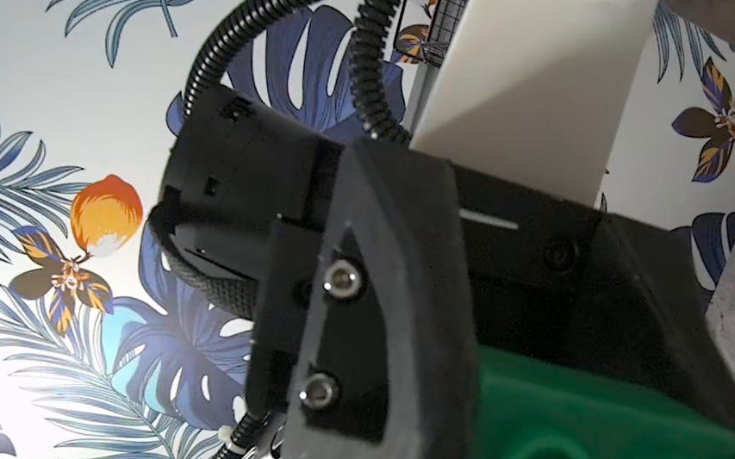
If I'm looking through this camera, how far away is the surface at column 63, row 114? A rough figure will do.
76 cm.

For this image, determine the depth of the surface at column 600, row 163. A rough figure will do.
14 cm.

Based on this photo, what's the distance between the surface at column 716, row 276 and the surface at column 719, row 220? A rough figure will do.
7 cm.

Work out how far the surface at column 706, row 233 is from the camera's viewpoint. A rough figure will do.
65 cm.

